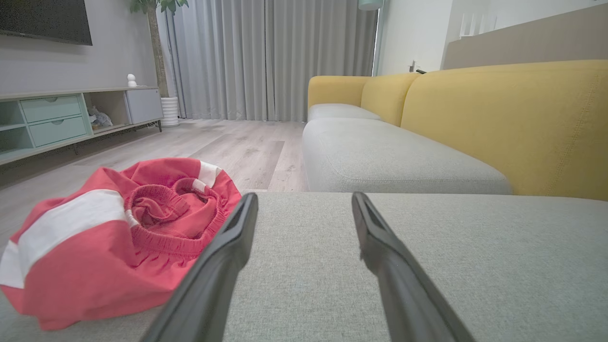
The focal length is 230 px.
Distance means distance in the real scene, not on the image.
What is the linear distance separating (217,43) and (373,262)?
13.061 feet

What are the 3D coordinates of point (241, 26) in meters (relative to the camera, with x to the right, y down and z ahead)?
(-0.870, -2.022, 3.314)

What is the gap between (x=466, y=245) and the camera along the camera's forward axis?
28.9cm

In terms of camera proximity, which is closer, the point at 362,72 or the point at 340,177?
the point at 340,177

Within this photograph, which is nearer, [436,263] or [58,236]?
[58,236]

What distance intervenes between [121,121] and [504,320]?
9.378 feet

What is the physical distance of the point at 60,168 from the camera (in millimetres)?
1541

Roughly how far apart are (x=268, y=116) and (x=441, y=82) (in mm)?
2820

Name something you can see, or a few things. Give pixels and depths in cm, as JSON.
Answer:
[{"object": "gathered elastic waistband", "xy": [176, 233], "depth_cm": 25.0}]

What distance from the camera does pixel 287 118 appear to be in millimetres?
3719

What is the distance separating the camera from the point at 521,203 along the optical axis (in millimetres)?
429

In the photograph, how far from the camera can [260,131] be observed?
2.938m

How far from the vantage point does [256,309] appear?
20.7cm

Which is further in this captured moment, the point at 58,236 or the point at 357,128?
the point at 357,128

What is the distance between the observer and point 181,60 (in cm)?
342.8

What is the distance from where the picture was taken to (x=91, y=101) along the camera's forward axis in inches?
84.07

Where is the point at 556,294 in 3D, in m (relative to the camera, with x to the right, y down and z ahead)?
(0.258, 0.126, 0.218)

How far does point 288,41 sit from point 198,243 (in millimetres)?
3682
